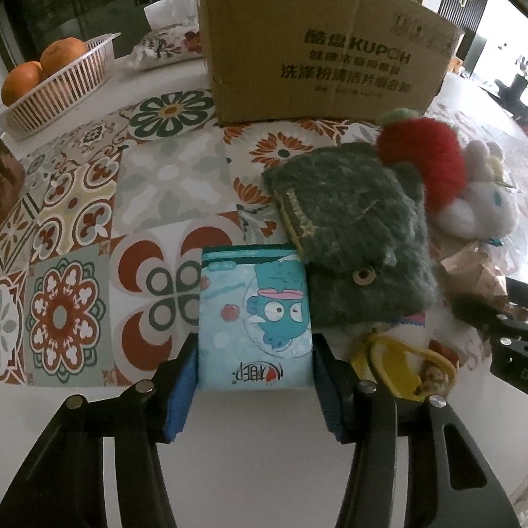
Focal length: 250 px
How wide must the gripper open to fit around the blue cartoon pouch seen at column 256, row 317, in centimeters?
4.9 centimeters
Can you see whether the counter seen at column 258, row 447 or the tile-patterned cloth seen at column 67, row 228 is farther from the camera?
the tile-patterned cloth
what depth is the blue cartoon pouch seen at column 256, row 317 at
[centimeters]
10.6 centimeters
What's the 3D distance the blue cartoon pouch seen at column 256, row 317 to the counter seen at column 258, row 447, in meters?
0.076 meters
